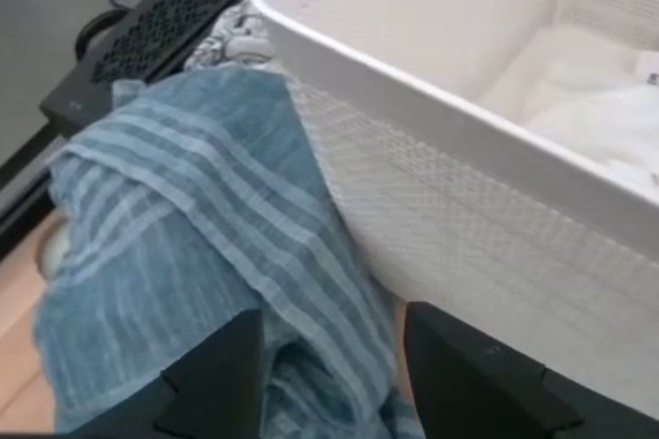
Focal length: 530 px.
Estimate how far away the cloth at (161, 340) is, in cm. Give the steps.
Physical span ≈ 16.8 cm
Opposite edges: (46, 373), (373, 280)
Span in the image = √((373 - 46)² + (373 - 280)²) = 340 px
Distance = focal length × physical span / span in the image = 530 × 16.8 / 340 = 26.2 cm
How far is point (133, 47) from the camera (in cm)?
74.2
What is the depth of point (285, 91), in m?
0.30
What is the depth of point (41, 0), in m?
2.02
